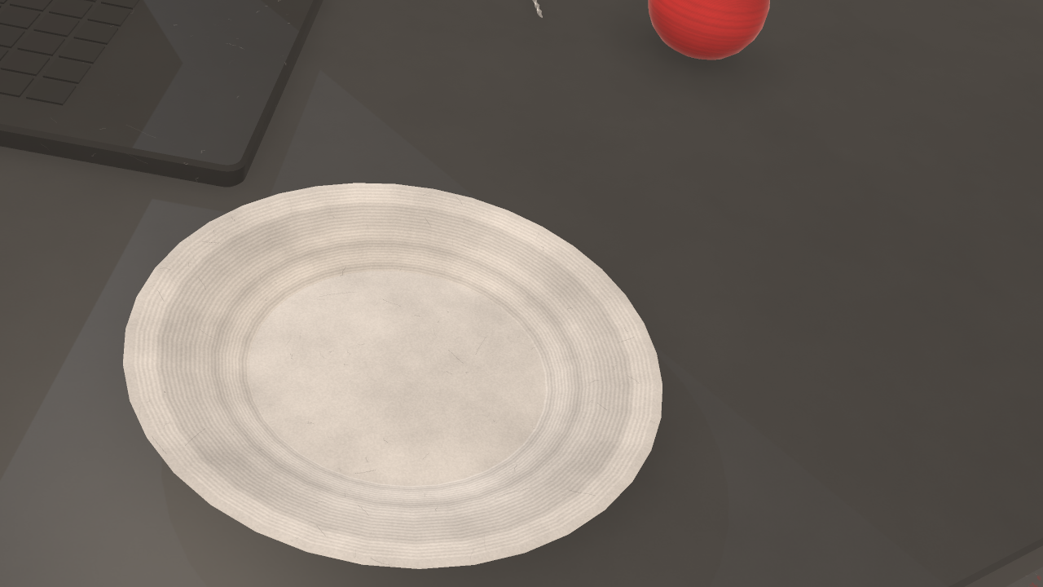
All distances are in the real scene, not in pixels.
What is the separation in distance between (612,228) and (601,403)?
0.127 m

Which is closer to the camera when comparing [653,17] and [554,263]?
[554,263]

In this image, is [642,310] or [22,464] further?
[642,310]

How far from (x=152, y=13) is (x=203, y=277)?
208 mm

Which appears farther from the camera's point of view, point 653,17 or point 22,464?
point 653,17

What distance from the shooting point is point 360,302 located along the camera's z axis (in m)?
0.435

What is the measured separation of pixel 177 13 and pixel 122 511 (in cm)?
30.6

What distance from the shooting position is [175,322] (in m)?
0.394

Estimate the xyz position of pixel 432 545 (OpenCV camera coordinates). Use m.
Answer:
(-0.028, 0.079, 0.341)

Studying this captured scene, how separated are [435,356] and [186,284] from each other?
0.321 feet

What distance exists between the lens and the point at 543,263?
1.507 ft

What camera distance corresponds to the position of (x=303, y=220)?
451 mm

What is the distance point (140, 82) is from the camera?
19.98 inches

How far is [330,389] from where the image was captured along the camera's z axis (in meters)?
0.397

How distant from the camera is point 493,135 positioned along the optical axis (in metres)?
0.552

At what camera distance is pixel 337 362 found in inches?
16.06

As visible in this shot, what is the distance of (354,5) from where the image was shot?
0.627 m

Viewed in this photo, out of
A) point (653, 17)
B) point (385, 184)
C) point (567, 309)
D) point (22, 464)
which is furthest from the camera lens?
point (653, 17)

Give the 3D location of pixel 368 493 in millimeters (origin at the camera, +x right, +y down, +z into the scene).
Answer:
(-51, 67, 362)

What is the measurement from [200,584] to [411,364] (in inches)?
4.60

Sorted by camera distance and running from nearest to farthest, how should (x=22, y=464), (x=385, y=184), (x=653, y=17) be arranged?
(x=22, y=464), (x=385, y=184), (x=653, y=17)

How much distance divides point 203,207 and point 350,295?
0.084m

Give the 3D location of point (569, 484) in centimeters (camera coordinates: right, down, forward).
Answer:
(1.7, 6.6, 37.2)
